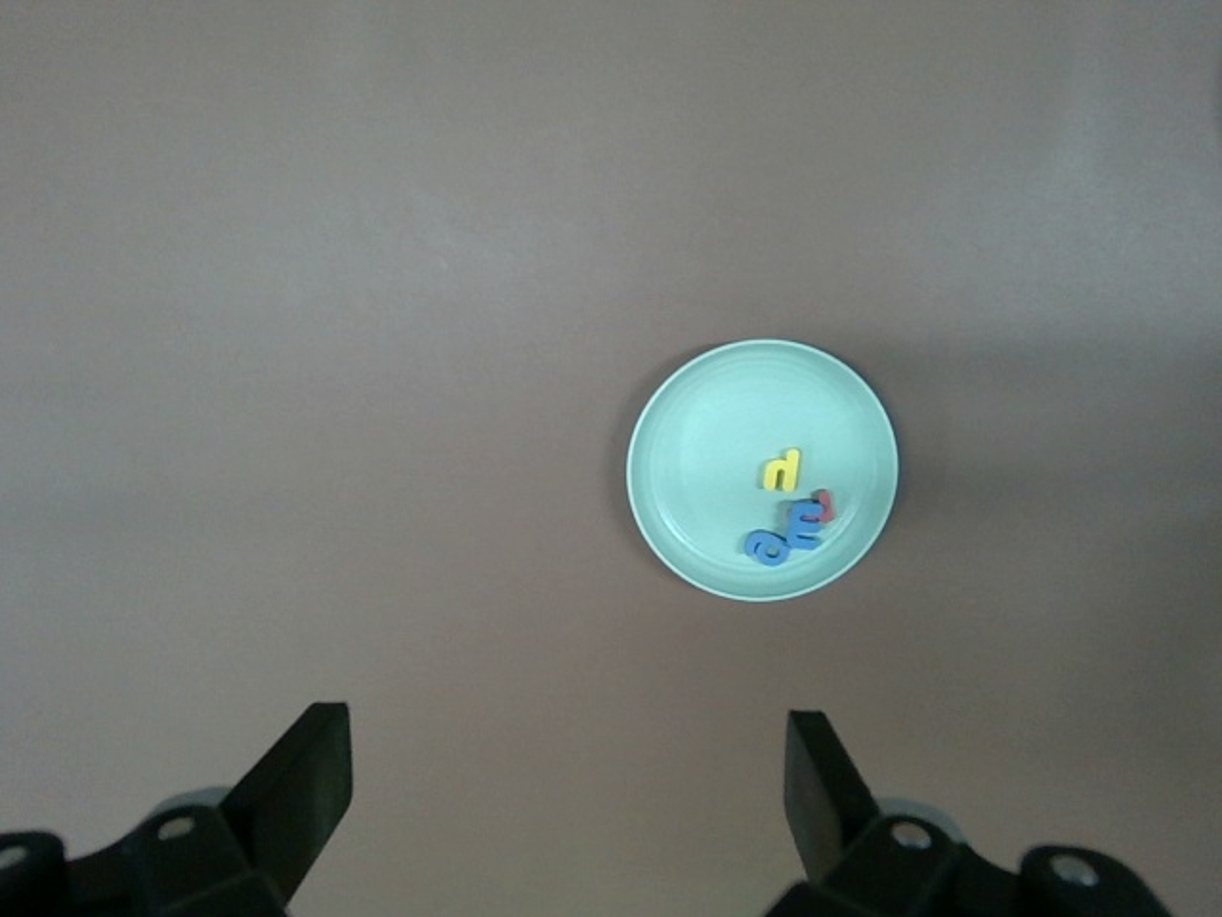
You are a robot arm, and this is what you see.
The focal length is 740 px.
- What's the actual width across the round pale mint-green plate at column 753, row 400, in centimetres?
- ~19.9 cm.
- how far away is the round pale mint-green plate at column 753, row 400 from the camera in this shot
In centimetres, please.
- ~56.2 cm.
